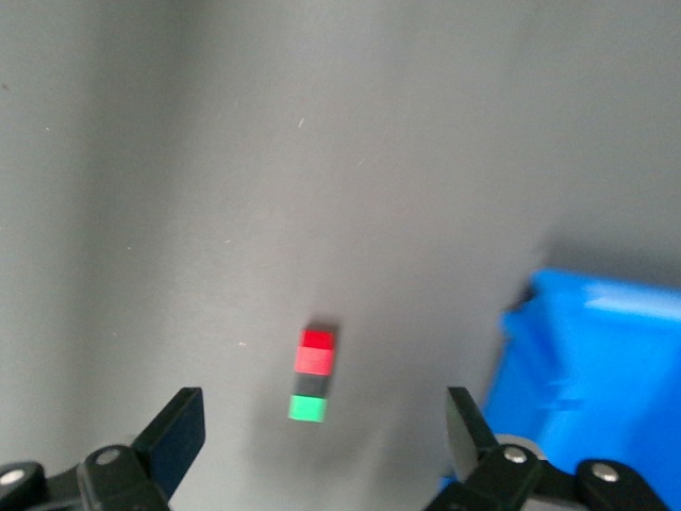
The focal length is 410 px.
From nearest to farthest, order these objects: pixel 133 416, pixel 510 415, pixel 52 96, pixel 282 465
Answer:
pixel 52 96, pixel 510 415, pixel 133 416, pixel 282 465

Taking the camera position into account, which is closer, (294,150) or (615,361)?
(294,150)

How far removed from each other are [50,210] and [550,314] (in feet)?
1.667

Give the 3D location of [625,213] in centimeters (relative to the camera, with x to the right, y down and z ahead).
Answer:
(30.9, -4.8, 44.8)

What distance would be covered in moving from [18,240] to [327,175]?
1.071ft

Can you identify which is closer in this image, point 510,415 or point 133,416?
point 510,415

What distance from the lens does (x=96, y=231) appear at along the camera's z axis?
0.424 metres

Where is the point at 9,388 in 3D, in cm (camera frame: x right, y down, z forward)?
(-39.3, 15.4, 48.0)

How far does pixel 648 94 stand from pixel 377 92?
272mm

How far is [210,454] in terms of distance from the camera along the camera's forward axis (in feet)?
1.734

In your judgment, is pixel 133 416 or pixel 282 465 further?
pixel 282 465

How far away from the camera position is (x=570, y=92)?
40.3 centimetres

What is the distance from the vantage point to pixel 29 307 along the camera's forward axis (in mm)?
447

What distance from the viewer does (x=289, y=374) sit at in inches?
19.40

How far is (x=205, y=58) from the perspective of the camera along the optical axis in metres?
0.376

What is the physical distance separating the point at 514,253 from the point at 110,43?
453 mm

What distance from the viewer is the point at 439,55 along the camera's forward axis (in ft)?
1.265

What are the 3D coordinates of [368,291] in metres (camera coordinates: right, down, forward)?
(0.029, 0.038, 0.464)

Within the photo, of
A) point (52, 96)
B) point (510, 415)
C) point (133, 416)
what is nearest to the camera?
point (52, 96)

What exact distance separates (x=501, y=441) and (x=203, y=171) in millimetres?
404

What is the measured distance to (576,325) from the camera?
0.438 m

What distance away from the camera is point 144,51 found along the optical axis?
37.2 cm

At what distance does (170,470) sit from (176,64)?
36.4 cm
